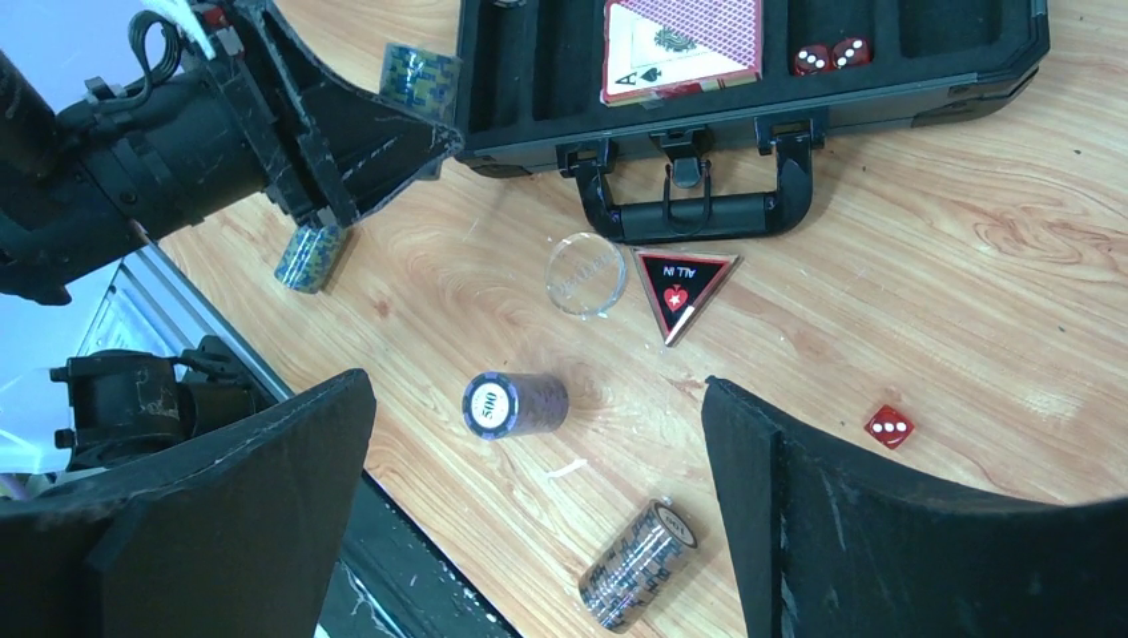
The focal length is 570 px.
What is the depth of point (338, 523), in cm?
12.7
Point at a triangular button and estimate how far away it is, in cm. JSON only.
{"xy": [683, 275], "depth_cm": 35.8}
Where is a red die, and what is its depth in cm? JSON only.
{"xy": [890, 428], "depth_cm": 28.9}
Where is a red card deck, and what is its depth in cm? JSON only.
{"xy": [683, 43], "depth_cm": 31.9}
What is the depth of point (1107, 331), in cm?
26.8
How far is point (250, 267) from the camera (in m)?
0.565
